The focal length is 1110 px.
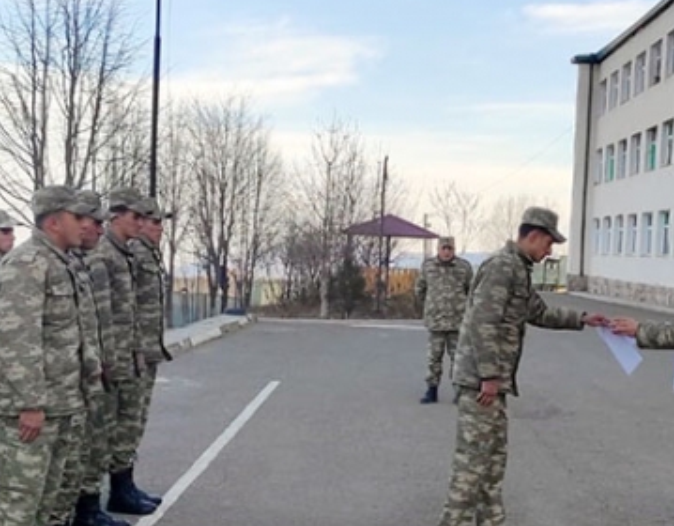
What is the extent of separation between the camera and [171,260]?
38.0m

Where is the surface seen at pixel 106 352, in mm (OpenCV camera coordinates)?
(-1343, 520, 6643)

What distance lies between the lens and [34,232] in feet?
18.3

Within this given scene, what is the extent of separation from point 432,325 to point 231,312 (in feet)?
58.7

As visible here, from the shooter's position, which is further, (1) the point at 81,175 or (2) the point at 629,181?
(2) the point at 629,181

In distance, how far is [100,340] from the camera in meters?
6.46

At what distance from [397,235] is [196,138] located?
10.9 m

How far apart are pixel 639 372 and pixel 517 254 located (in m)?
11.1

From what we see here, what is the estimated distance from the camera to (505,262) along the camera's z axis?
6153 millimetres

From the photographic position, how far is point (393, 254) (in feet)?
157

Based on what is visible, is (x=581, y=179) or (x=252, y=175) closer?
(x=252, y=175)

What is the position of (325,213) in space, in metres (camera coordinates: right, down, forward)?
(-0.38, -1.84, 41.16)

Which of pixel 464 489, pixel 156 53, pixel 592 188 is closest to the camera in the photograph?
pixel 464 489

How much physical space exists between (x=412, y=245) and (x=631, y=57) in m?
22.2

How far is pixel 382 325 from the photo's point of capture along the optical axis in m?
28.7

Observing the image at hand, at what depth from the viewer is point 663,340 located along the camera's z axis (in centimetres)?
623

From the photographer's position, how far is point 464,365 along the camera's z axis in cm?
612

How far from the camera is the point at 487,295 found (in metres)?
6.12

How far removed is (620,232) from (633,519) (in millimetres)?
40194

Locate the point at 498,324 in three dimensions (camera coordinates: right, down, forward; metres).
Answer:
(0.89, 0.33, 6.08)

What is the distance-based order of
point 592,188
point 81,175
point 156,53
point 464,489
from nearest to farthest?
point 464,489, point 156,53, point 81,175, point 592,188

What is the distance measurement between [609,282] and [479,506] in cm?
4096
